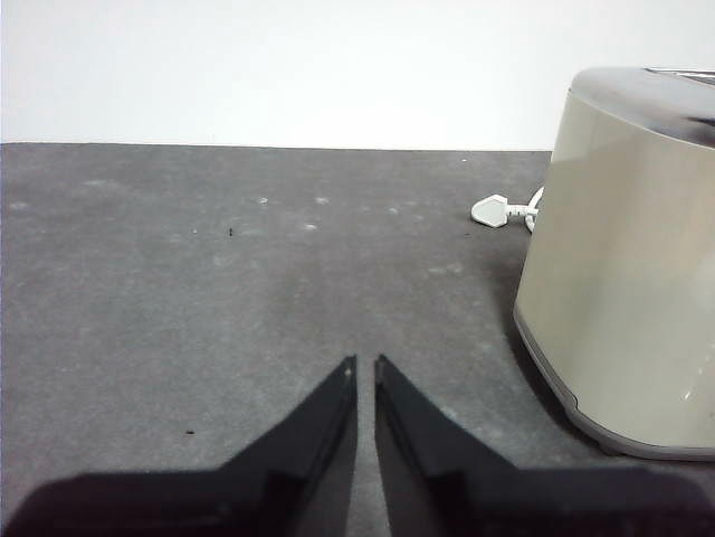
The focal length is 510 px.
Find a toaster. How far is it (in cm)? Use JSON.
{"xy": [626, 257], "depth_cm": 23.4}
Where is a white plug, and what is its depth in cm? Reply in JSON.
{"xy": [492, 208], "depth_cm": 53.3}
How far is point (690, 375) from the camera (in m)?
0.232
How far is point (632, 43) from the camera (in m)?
0.736
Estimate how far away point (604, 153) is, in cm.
24.1
